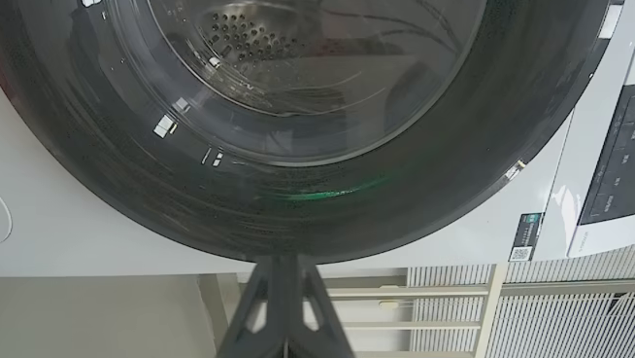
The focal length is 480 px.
3D distance between the point at 346,14 and the point at 596,146 ... 25.6 cm
3D distance between the point at 457,47 and the point at 217,139 ... 22.2 cm
3D distance between the point at 565,229 and the point at 287,106 ... 30.6 cm
the point at 596,146 camera distance ... 44.9 cm
